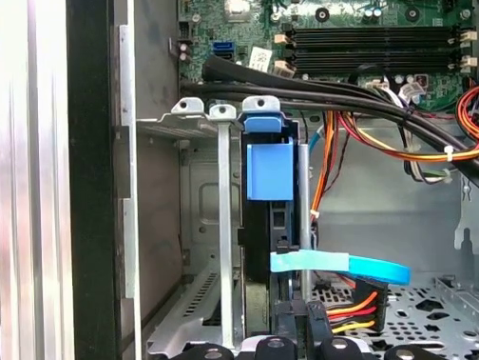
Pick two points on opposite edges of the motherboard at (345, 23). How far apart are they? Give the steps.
Real size ≈ 24.3 cm
Endpoints: (179, 23), (472, 23)
Apparent size = 472 − 179 = 293 px
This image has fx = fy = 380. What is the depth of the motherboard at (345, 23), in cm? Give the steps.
Depth = focal length × real size ÷ apparent size = 380 × 24.3 ÷ 293 = 31.5 cm
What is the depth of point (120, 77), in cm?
16.5
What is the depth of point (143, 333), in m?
0.199
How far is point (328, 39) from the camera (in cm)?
30.6
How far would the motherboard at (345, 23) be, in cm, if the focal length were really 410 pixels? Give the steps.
Depth = focal length × real size ÷ apparent size = 410 × 24.3 ÷ 293 = 34.0 cm
